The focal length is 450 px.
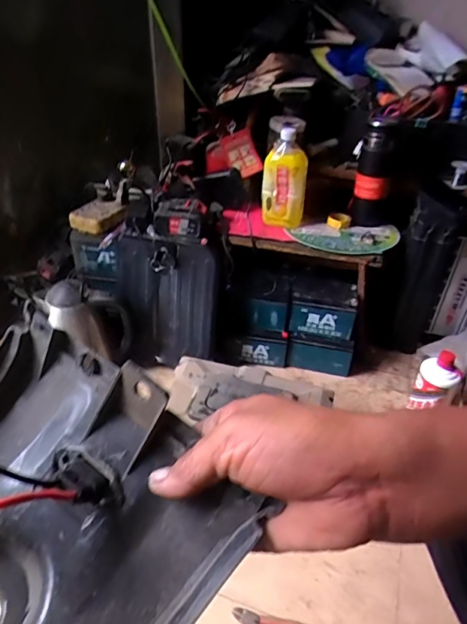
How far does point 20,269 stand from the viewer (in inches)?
53.53

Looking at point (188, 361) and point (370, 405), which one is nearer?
point (188, 361)

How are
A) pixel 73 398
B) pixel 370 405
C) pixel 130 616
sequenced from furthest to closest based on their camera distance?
pixel 370 405, pixel 73 398, pixel 130 616

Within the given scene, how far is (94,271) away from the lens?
1054 mm

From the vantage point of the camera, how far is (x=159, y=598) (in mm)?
263

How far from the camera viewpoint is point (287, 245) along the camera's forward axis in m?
1.027

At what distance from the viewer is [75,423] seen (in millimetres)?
303

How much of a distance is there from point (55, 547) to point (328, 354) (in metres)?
0.877

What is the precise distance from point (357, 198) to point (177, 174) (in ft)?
1.495

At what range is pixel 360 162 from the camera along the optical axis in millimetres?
1123

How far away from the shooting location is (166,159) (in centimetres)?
118.1

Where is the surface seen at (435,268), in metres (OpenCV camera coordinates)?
(0.496, -0.106, 1.113)

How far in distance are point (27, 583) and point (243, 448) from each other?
0.162 m

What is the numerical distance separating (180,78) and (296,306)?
62.1cm

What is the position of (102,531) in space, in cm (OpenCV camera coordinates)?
(-7.9, 13.3, 27.4)

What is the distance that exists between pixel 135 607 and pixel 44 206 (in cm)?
122.4

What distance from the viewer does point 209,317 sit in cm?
98.1

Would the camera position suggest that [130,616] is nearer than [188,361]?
Yes

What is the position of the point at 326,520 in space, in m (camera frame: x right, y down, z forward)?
(0.047, 0.105, 0.229)

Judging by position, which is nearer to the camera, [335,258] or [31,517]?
[31,517]

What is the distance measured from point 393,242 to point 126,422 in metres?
0.940

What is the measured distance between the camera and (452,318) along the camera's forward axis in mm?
1205

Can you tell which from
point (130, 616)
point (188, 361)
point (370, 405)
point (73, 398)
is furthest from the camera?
point (370, 405)
